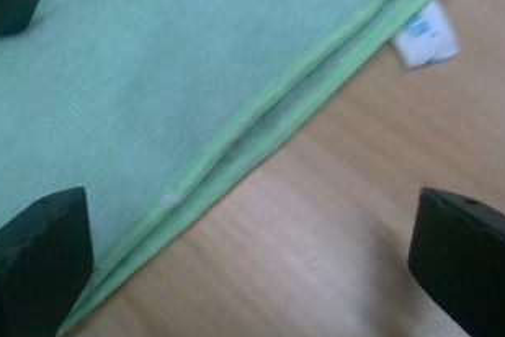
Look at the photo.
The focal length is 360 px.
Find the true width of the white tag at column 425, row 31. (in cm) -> 2.4
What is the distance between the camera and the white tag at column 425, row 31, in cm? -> 13.6
